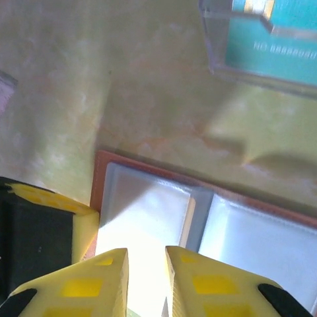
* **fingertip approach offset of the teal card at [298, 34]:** 4.3 cm
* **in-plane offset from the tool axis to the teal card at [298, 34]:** right 6.0 cm and up 7.5 cm
